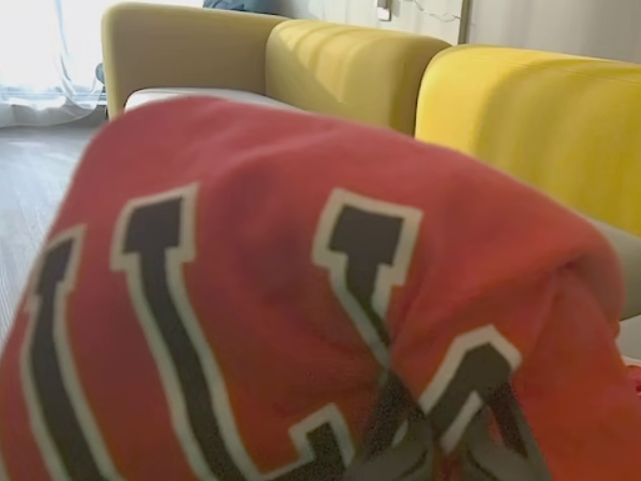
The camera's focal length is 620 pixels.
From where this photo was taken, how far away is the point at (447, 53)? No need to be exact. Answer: In camera coordinates, the point at (447, 53) has a depth of 186cm.
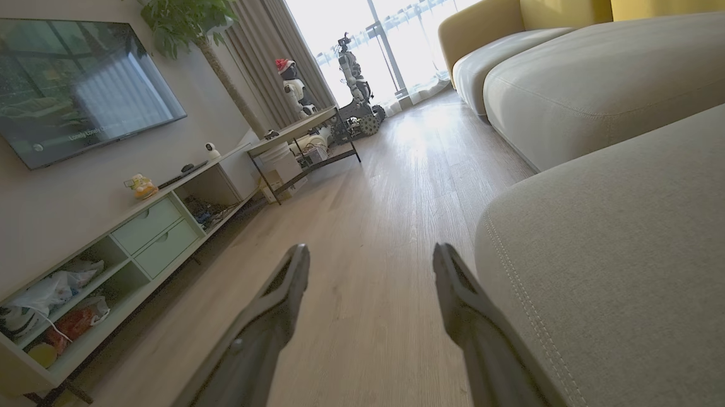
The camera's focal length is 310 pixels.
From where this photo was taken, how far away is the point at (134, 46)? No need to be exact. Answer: In camera coordinates, the point at (134, 46) has a depth of 227cm.
